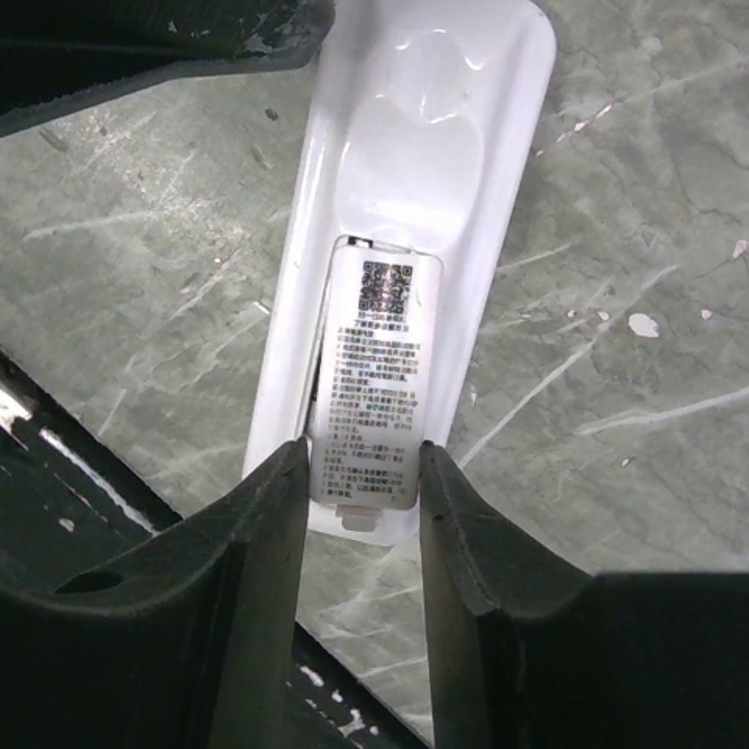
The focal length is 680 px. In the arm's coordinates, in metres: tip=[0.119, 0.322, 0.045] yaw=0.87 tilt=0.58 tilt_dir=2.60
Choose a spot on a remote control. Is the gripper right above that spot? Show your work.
Remote control: pixel (417, 172)
Spot straight below the gripper: (362, 456)
Gap right in the image ≈ 0.011 m
Gap up in the image ≈ 0.059 m
Image right, in the arm's axes = (cos(yaw), sin(yaw)) = (cos(0.87), sin(0.87)) = (0.645, 0.764)
Image up, in the arm's axes = (-sin(yaw), cos(yaw)) = (-0.764, 0.645)
Move = gap right * image right + gap up * image up = 0.011 * (0.645, 0.764) + 0.059 * (-0.764, 0.645) = (-0.038, 0.046) m
Goal = tip + move = (0.119, 0.322) + (-0.038, 0.046) = (0.081, 0.368) m
Length of the move = sqrt((-0.038)^2 + 0.046^2) = 0.060 m
Lined up (within 0.02 m)? 0.060 >= 0.02, so no
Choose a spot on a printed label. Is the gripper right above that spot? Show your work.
Printed label: pixel (378, 375)
Spot straight below the gripper: (362, 456)
Gap right in the image ≈ 0.004 m
Gap up in the image ≈ 0.017 m
Image right, in the arm's axes = (cos(yaw), sin(yaw)) = (cos(0.87), sin(0.87)) = (0.645, 0.764)
Image up, in the arm's axes = (-sin(yaw), cos(yaw)) = (-0.764, 0.645)
Move = gap right * image right + gap up * image up = 0.004 * (0.645, 0.764) + 0.017 * (-0.764, 0.645) = (-0.010, 0.014) m
Goal = tip + move = (0.119, 0.322) + (-0.010, 0.014) = (0.109, 0.336) m
Length of the move = sqrt((-0.010)^2 + 0.014^2) = 0.017 m
Lined up (within 0.02 m)? 0.017 < 0.02, so yes
